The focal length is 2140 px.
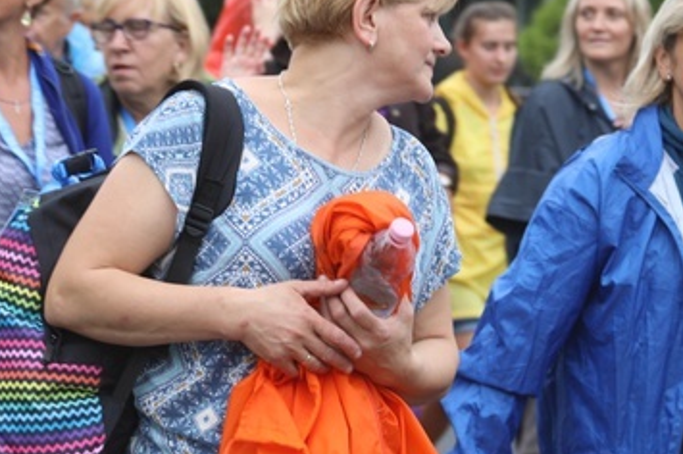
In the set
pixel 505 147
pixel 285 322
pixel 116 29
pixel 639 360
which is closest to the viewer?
pixel 285 322

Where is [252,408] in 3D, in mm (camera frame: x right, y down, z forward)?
(-137, 281, 3301)

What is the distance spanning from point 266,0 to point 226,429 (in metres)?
4.44

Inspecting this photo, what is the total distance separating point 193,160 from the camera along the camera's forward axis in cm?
339

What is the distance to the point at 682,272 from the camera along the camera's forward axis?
437cm

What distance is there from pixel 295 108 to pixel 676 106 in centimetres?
135

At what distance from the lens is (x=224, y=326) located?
330 cm

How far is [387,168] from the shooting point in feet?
11.8

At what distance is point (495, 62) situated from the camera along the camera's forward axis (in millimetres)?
8402

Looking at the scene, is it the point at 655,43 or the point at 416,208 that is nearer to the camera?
the point at 416,208

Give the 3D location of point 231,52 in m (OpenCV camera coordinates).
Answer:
(-0.40, -0.63, 7.74)

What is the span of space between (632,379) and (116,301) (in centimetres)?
138

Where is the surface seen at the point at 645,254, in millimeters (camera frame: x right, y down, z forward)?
(613, 57, 4372)

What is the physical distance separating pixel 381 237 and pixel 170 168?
0.37 m

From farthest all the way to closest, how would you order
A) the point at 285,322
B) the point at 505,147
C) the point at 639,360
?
the point at 505,147 > the point at 639,360 > the point at 285,322

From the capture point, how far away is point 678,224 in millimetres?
4412

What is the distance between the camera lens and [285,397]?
10.9ft

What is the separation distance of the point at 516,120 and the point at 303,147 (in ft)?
12.6

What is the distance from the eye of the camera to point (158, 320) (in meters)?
3.32

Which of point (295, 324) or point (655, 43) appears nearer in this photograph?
point (295, 324)

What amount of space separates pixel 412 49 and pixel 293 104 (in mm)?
216

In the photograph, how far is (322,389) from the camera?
3338 mm
